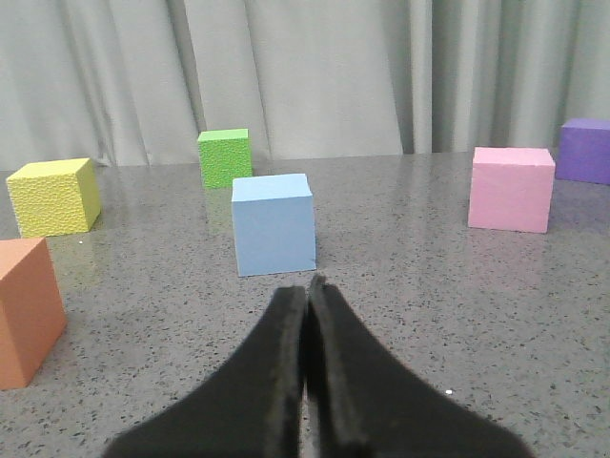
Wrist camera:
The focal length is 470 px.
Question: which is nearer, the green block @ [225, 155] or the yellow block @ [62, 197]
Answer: It looks like the yellow block is nearer.

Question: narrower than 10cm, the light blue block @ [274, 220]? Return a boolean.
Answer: True

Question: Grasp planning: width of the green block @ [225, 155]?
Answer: I'd put it at 5.9cm.

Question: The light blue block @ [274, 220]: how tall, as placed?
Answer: It stands 6.1cm high.

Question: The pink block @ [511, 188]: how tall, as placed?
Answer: It stands 6.0cm high.

